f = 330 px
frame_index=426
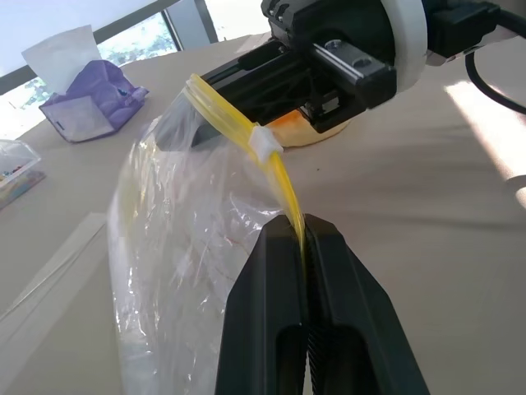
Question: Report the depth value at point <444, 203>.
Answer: Estimated at 7.3 in.

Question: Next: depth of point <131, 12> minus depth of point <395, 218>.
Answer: Point <131, 12> sits 28.5 in further back.

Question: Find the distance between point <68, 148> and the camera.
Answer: I'd say 18.0 in.

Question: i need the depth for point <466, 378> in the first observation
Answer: The camera is 4.7 in from point <466, 378> in the first observation.

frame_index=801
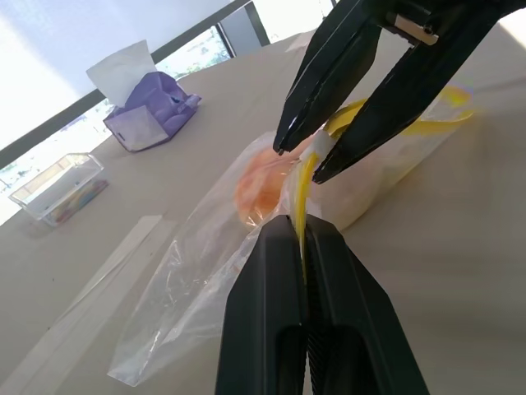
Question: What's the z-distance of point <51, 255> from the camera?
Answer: Depth: 13.3 in.

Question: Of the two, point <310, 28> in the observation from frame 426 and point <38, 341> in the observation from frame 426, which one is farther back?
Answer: Looks like point <38, 341> in the observation from frame 426.

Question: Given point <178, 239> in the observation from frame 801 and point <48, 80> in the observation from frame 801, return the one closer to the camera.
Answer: It's point <178, 239> in the observation from frame 801.

